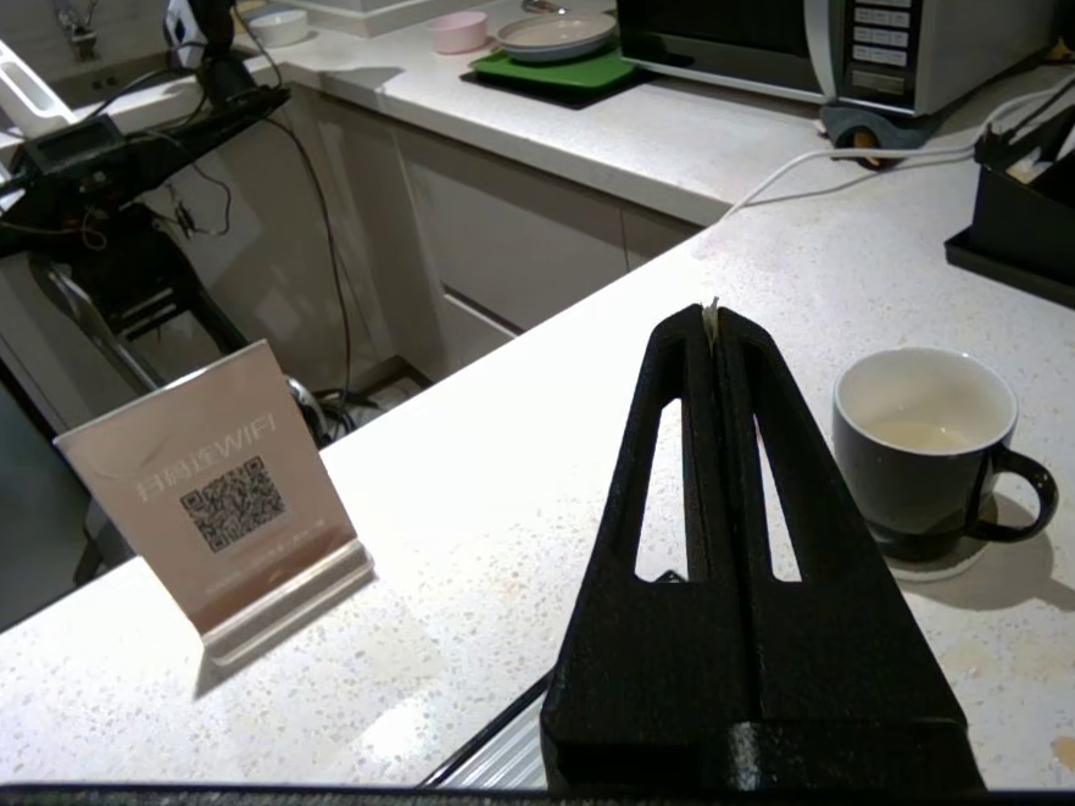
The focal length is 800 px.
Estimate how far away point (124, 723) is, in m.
0.416
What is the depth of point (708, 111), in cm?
102.8
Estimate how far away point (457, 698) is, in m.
0.417
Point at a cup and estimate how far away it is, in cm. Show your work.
Location: (924, 401)
Edges: (889, 351), (979, 545)
Apparent size = √((979 − 889)² + (545 − 351)²) = 214 px
True size ≈ 11.5 cm
Distance from the camera = focal length × true size ÷ apparent size = 800 × 11.5 ÷ 214 = 43.0 cm
